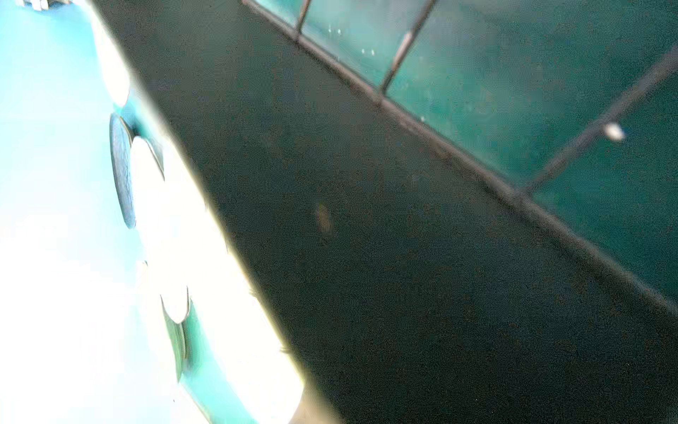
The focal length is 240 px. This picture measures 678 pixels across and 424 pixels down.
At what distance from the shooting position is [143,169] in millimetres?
289

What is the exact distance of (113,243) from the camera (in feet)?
1.516

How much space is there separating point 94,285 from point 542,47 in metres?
0.662

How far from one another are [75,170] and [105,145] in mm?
61

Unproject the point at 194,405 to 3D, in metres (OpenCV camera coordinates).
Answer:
(-0.229, 0.309, 0.374)

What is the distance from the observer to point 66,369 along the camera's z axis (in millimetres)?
409

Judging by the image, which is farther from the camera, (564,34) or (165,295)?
(165,295)

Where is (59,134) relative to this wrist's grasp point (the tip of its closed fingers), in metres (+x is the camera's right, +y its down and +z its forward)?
(-0.502, -0.149, 0.330)

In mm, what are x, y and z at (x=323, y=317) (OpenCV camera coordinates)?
(-3, 18, 37)

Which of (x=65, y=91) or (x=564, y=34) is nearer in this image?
(x=564, y=34)

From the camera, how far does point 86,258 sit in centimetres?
43.7

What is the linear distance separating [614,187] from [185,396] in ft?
1.927

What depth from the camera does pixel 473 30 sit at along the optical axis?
5.3 cm

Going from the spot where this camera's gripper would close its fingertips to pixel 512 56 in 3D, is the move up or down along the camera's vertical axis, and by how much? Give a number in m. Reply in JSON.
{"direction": "up", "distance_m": 0.078}

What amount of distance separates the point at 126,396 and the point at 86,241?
0.949 ft

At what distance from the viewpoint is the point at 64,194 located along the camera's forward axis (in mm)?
423

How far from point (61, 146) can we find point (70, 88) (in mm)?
102

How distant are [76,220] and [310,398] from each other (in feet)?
2.026

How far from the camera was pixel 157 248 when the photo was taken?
0.320 metres

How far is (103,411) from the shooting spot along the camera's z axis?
0.437 meters

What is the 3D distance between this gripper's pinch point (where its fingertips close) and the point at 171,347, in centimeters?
35.6

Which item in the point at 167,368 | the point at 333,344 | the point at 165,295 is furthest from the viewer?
the point at 167,368

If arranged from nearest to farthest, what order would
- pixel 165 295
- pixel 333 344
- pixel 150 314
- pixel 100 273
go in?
pixel 333 344, pixel 165 295, pixel 150 314, pixel 100 273

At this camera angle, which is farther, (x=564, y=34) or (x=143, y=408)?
(x=143, y=408)

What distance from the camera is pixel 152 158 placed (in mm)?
267

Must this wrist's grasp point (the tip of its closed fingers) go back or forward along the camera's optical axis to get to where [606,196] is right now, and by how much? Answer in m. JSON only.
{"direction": "back", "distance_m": 0.048}

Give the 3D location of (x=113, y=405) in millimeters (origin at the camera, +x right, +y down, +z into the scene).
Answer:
(-425, 370, 447)
